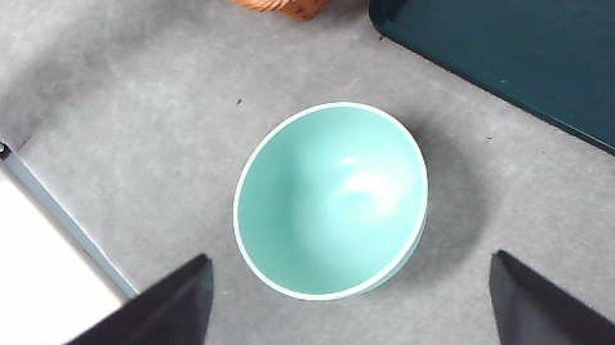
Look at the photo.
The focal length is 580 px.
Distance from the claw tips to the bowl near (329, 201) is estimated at 10.5 inches.
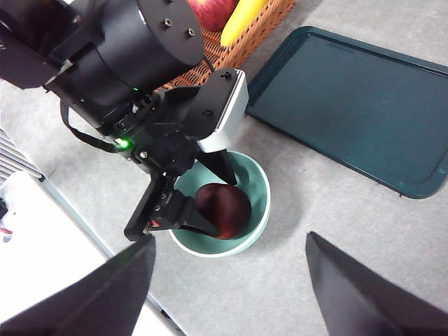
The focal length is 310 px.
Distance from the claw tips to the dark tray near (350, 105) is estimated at 12.7 inches.
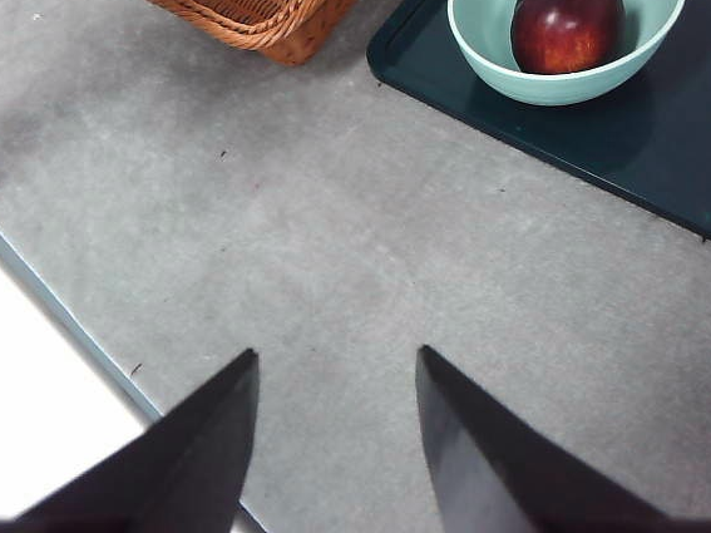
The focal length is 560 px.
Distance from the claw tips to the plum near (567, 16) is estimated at 10.1 inches.
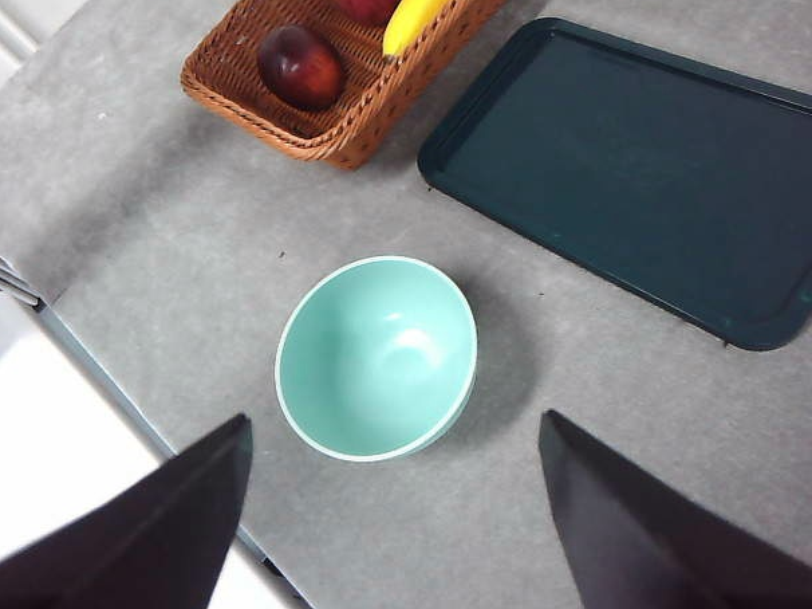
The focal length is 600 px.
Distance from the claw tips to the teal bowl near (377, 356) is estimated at 10.5 inches.
